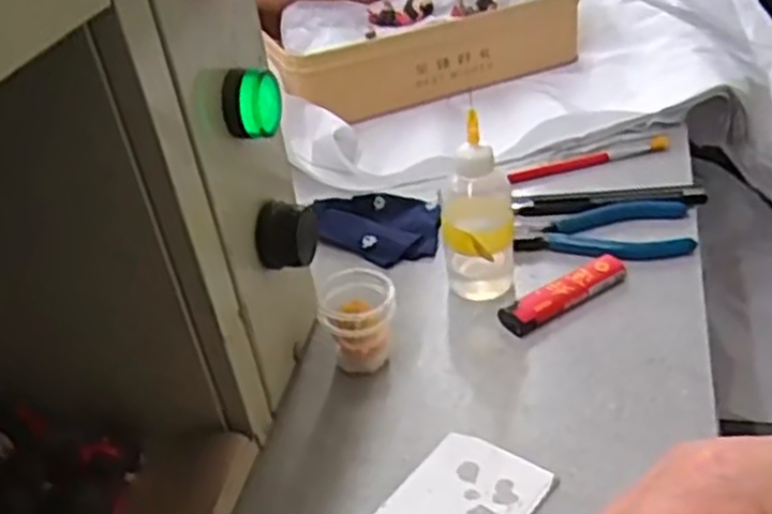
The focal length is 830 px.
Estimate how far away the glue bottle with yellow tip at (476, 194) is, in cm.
44.9
